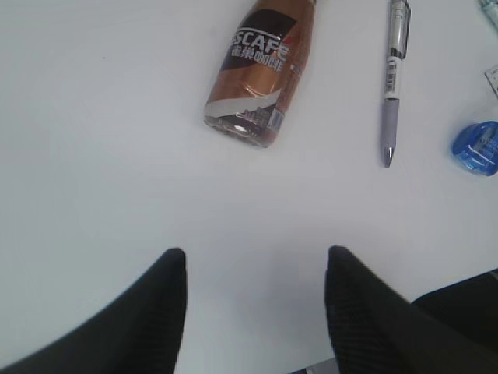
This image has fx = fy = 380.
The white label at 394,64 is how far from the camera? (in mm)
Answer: 310
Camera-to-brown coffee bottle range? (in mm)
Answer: 259
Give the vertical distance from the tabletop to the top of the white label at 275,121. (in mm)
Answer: 50
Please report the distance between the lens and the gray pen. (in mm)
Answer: 311
